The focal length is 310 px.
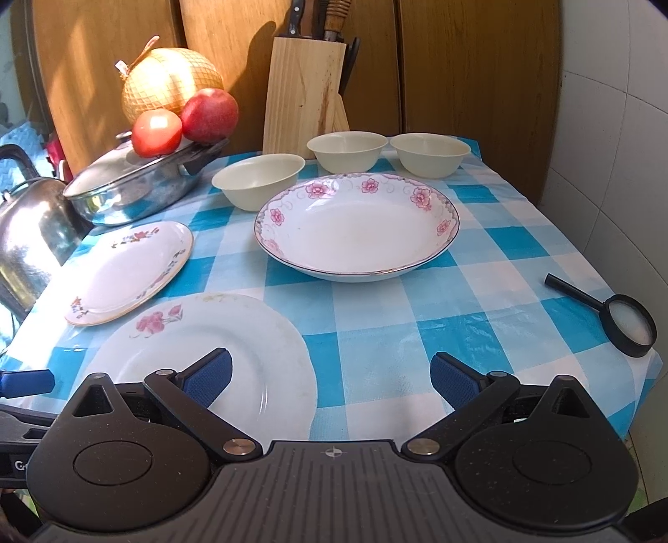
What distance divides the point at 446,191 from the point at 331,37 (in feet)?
0.932

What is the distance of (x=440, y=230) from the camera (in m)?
0.260

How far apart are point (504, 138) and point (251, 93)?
50.8 centimetres

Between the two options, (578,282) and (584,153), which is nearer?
(578,282)

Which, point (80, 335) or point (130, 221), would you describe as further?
point (130, 221)

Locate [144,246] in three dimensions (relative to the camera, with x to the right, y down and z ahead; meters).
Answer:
(-0.219, -0.042, 0.315)

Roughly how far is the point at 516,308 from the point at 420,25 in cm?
49.5

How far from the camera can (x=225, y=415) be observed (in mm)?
162

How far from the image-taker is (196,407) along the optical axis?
7.0 centimetres

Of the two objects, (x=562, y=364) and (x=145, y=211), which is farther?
(x=145, y=211)

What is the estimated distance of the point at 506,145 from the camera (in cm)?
54.3

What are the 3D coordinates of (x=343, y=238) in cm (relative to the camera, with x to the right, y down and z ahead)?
(1.0, -4.1, 28.9)

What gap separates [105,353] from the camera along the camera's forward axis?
0.186 meters

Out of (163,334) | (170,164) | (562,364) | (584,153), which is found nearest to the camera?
(562,364)

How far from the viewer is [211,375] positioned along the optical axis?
0.356 feet

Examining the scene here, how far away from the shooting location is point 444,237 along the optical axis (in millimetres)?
241

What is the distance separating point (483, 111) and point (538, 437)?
2.066 ft

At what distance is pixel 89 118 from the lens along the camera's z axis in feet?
1.447

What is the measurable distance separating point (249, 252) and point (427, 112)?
0.439m

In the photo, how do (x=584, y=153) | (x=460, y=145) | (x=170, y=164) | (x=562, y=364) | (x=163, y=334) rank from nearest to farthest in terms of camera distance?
(x=562, y=364)
(x=163, y=334)
(x=170, y=164)
(x=460, y=145)
(x=584, y=153)

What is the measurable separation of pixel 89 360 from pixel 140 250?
0.152m

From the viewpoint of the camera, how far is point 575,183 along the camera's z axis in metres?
0.490

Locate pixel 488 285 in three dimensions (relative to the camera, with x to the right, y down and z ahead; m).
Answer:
(0.127, 0.003, 0.233)
